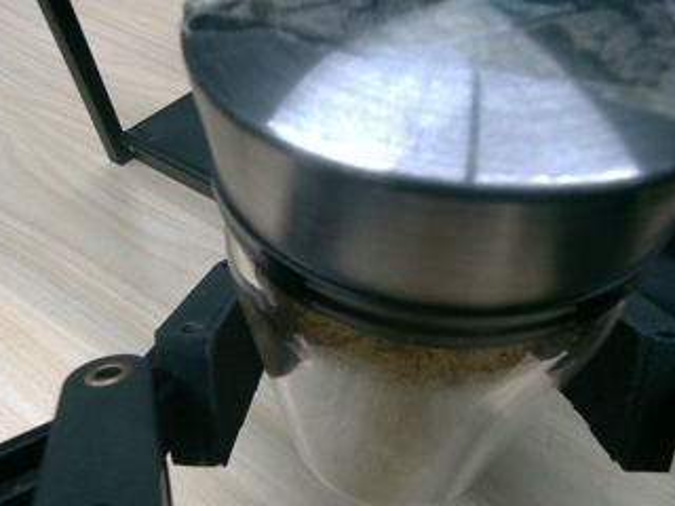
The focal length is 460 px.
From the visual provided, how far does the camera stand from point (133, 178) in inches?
11.75

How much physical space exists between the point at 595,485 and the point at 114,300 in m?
0.239

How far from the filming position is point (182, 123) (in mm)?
313

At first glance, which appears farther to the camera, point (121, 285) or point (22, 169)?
point (22, 169)

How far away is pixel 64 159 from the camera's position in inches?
12.10

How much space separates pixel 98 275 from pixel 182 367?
205 millimetres

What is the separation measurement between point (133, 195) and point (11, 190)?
0.235 feet

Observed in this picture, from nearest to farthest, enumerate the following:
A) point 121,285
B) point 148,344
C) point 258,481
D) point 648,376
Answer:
point 648,376 < point 258,481 < point 148,344 < point 121,285

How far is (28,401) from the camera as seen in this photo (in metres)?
0.203

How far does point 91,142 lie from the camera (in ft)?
1.051

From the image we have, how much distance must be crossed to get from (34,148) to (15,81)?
0.309 feet

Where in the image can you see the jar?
[444, 317]

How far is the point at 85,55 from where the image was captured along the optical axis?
25.2 centimetres

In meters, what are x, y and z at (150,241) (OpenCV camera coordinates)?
(-0.105, -0.007, 0.265)

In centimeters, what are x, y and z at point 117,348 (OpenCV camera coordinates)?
(-10.3, 4.5, 22.1)

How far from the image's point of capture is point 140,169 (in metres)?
0.304

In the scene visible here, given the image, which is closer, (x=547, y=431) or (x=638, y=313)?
(x=638, y=313)

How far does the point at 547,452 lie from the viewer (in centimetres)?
19.4
